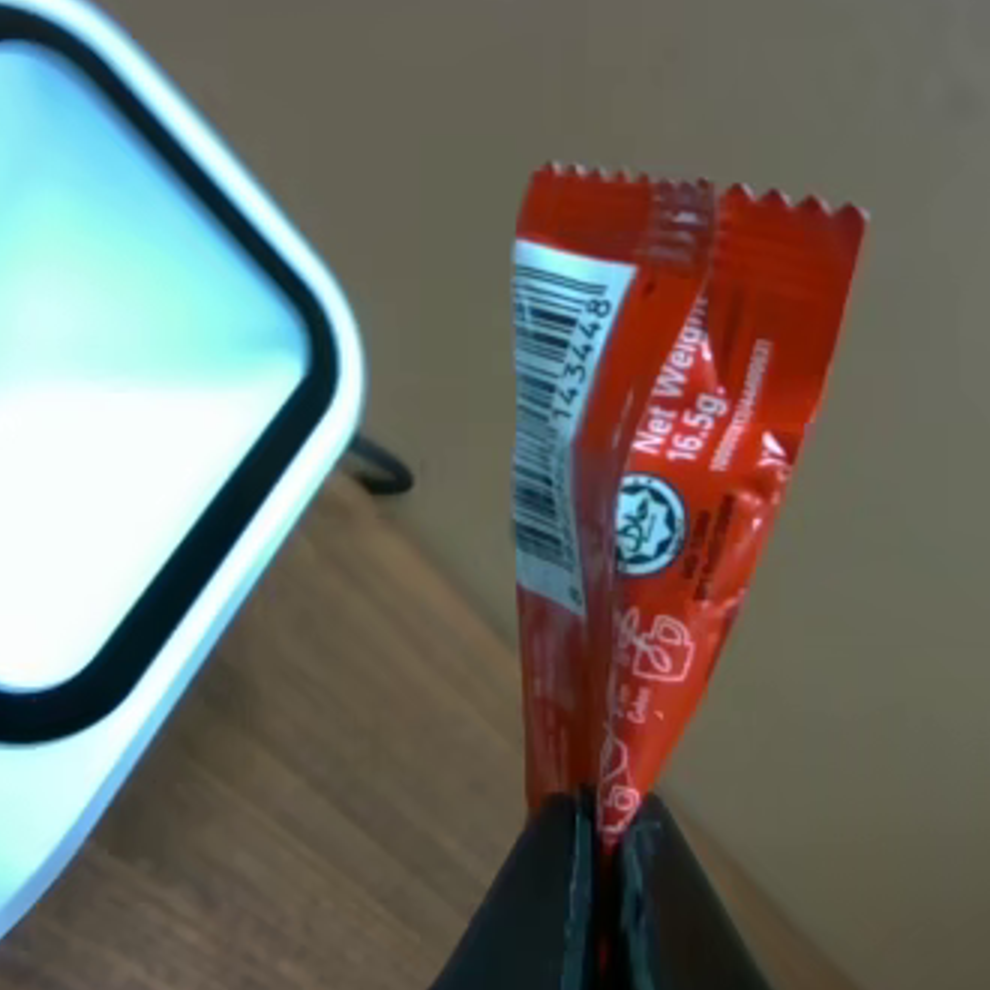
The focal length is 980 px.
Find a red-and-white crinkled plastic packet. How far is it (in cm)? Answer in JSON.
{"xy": [682, 277], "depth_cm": 7.8}
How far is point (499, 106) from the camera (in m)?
0.233
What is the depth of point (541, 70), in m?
0.228
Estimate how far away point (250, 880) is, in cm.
22.0
